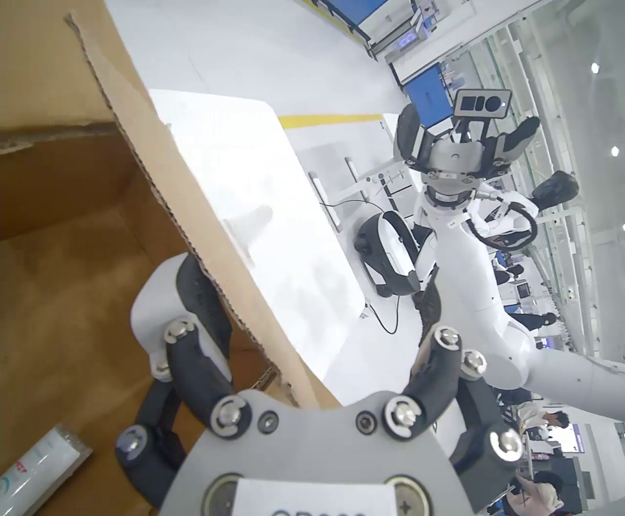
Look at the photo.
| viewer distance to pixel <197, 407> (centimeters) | 6.1 |
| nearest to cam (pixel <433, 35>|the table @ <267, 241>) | table @ <267, 241> |
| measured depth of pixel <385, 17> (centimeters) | 364.4 |
